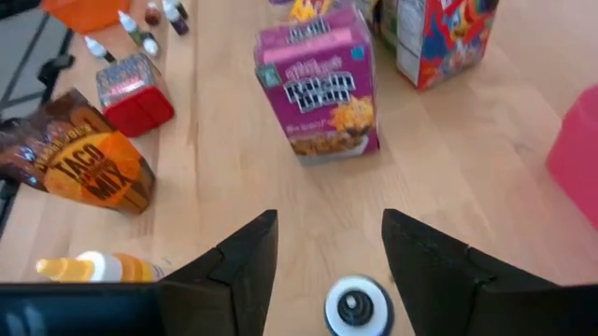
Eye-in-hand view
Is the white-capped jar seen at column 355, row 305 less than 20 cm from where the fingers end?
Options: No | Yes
Yes
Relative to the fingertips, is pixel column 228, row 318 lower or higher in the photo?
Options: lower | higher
lower
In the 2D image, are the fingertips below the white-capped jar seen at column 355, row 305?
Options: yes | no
no
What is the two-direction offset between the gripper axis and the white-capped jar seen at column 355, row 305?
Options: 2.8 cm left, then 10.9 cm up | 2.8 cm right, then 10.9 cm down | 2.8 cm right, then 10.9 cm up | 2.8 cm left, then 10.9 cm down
2.8 cm right, then 10.9 cm down
